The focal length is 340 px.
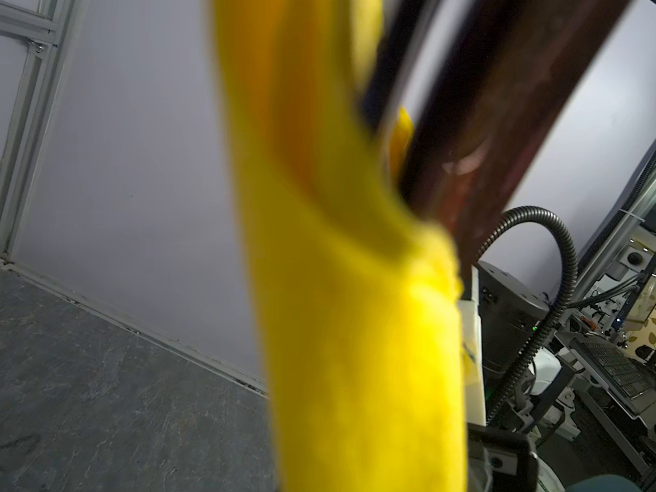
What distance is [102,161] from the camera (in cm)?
67.0

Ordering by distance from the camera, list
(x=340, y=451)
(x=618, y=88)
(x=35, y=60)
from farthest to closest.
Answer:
(x=35, y=60) > (x=618, y=88) > (x=340, y=451)

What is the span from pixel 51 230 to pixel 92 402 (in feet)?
1.12

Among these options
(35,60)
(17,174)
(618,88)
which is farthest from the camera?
(17,174)

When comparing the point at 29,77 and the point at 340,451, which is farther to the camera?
the point at 29,77

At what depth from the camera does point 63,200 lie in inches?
27.43

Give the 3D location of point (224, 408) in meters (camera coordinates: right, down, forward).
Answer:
(-0.177, 0.268, 0.638)

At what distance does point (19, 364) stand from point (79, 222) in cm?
25.4

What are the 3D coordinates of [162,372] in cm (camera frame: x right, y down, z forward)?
(-28.3, 20.7, 64.4)

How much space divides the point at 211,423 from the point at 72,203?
460 millimetres

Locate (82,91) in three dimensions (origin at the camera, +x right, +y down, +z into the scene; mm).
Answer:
(-420, -252, 638)

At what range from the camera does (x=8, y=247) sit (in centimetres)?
73.1

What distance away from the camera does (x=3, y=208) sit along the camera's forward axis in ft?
2.29

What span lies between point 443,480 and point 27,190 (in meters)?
0.86

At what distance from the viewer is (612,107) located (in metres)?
0.54

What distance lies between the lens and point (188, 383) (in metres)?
0.65

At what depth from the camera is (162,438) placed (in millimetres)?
550

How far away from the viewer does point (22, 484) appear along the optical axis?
1.455 ft

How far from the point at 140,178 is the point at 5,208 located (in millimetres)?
248

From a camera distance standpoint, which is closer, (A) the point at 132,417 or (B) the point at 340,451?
(B) the point at 340,451

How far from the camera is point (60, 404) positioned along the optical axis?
1.742 feet

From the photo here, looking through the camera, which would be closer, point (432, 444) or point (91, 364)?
point (432, 444)

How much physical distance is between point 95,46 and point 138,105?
0.10m
